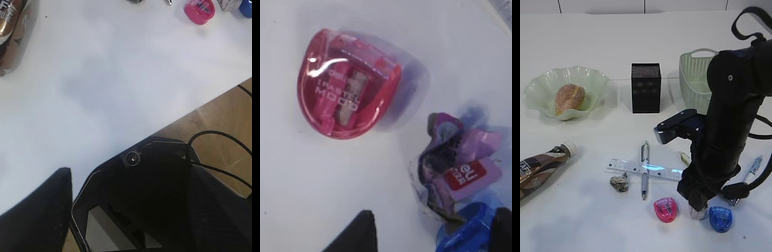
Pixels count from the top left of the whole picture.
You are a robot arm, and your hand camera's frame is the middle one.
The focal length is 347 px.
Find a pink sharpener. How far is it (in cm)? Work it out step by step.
Position in the image: (347, 85)
Edge pixels: (326, 136), (364, 39)
Size in the image = sqrt((364 - 326)^2 + (136 - 39)^2) = 104 px
True size: about 4.2 cm
Distance = focal length * true size / size in the image = 347 * 4.2 / 104 = 14.0 cm
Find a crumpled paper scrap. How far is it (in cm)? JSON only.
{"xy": [450, 171], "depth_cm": 13.5}
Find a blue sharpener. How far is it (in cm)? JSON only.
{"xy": [467, 250], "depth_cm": 15.6}
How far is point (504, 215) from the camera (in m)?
0.11
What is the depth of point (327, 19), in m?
0.15
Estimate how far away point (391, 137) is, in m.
0.16
